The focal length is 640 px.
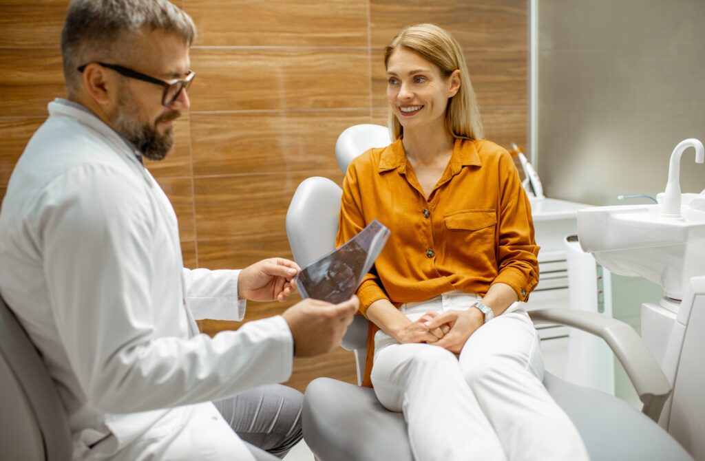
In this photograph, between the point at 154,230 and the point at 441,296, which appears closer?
the point at 154,230

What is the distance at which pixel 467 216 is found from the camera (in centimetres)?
180

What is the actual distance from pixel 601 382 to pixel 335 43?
1951 millimetres

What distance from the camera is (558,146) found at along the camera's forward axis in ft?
11.2

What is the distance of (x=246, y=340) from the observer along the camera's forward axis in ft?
3.41

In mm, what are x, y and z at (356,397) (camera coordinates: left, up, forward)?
(-10, -423, 1617)

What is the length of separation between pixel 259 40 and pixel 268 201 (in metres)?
0.77

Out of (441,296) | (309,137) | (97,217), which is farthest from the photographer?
(309,137)

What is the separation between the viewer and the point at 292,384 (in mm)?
3283

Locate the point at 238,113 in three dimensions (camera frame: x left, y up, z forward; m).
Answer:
(0.55, 0.56, 3.06)

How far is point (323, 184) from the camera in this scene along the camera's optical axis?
191cm

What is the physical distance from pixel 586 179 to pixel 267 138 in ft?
5.27

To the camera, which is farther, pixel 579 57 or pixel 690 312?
pixel 579 57

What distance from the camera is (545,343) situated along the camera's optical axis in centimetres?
286

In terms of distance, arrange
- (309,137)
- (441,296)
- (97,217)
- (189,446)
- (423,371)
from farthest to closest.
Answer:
(309,137), (441,296), (423,371), (189,446), (97,217)

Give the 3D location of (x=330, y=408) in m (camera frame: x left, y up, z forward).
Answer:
(0.05, -0.43, 1.54)

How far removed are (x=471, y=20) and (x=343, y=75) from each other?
0.76 metres

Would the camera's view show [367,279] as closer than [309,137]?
Yes

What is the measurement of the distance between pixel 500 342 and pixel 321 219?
0.64 m

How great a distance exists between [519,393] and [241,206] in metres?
2.04

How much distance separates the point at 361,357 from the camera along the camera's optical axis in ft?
6.35

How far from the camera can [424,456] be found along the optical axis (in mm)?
1262

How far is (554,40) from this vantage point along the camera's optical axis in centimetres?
333
